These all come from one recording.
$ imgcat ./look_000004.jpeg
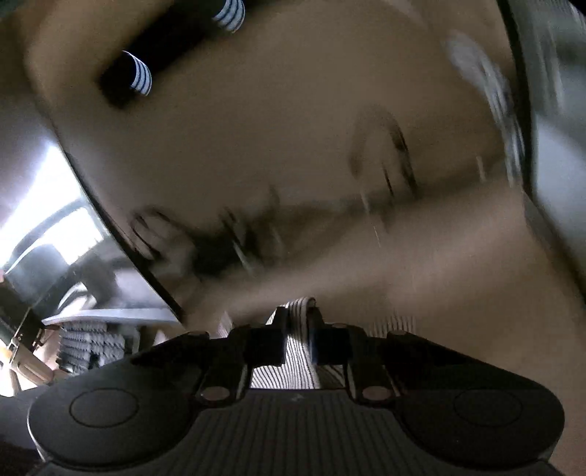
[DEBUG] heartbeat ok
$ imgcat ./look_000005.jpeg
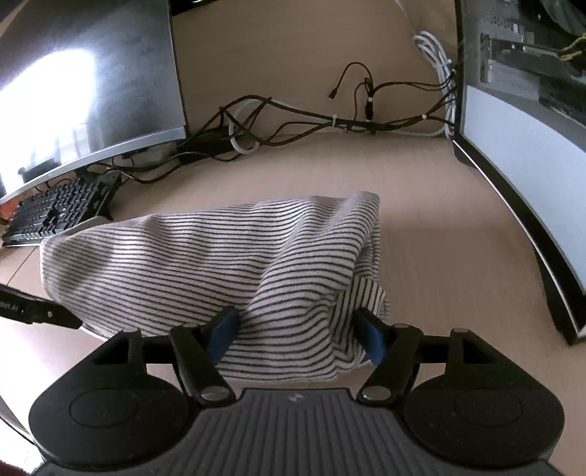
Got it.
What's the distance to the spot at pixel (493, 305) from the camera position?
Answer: Its depth is about 0.170m.
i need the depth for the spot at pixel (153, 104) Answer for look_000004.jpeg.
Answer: That's 0.311m.
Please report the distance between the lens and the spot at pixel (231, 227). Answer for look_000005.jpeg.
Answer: 0.169m or so.
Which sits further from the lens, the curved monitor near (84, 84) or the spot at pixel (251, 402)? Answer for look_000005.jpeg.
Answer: The curved monitor near (84, 84).
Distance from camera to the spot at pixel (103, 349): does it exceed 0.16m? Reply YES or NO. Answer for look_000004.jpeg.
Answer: YES
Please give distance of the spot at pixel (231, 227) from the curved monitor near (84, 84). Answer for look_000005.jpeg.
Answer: Looks like 0.352m.
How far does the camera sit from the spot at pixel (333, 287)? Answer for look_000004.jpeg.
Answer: Roughly 0.306m from the viewpoint.
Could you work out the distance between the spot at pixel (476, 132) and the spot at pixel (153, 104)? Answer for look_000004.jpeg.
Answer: Straight line: 0.415m.
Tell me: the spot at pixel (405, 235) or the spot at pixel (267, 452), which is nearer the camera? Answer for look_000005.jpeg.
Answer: The spot at pixel (267, 452), I think.
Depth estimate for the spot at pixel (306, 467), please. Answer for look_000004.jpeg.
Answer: About 0.034m.
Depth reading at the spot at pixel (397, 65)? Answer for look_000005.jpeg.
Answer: The spot at pixel (397, 65) sits about 0.353m away.
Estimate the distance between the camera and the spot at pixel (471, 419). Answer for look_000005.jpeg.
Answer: 0.041m, roughly.
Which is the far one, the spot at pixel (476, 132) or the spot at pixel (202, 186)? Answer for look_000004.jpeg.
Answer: It would be the spot at pixel (202, 186).
